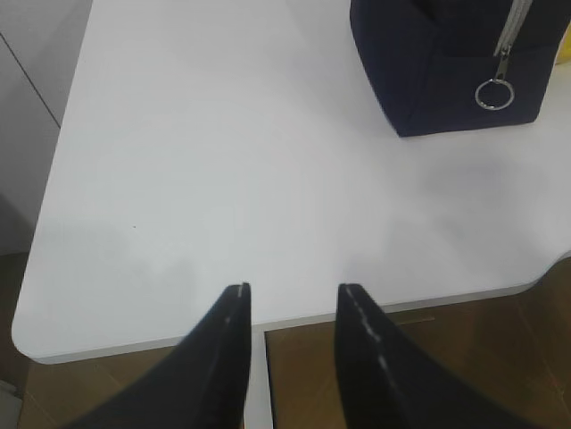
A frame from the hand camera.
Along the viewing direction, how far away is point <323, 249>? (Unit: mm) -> ~341 mm.
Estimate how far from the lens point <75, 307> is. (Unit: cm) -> ~31.0 cm.
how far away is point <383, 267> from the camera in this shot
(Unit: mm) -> ~335 mm.
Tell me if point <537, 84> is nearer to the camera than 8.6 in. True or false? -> False.
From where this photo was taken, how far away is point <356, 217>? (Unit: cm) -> ~35.9 cm.
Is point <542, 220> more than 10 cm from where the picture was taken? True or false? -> True.
